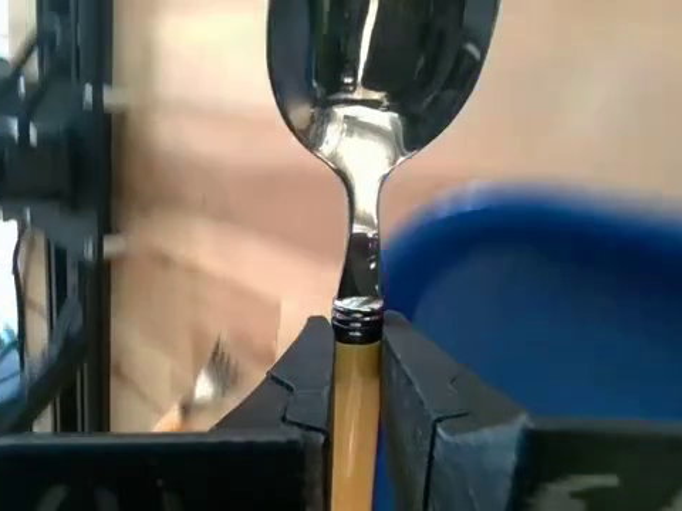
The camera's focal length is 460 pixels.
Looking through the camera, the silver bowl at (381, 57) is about 9.7 cm away.
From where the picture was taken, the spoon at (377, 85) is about 9.9 cm away.
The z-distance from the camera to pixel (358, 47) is 9.7 cm.
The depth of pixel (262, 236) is 26.1 cm.
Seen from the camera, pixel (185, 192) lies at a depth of 29.6 cm.
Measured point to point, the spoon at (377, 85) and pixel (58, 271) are 38.0 cm apart.
